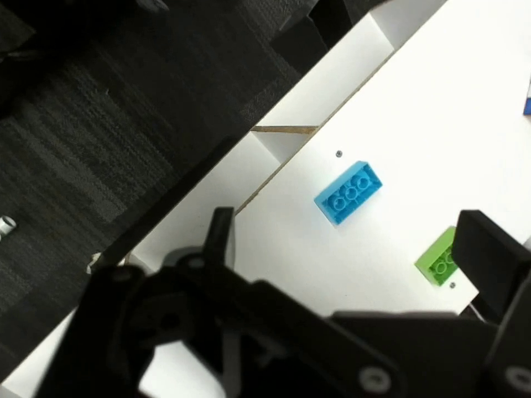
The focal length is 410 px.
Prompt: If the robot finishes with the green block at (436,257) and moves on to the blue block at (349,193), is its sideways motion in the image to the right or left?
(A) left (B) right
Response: (A) left

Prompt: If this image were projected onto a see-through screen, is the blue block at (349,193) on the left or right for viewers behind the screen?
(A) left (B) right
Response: (A) left

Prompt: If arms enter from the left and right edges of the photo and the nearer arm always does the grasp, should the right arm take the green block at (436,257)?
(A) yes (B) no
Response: (A) yes

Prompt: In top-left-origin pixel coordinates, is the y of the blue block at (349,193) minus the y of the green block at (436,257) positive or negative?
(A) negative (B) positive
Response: (A) negative

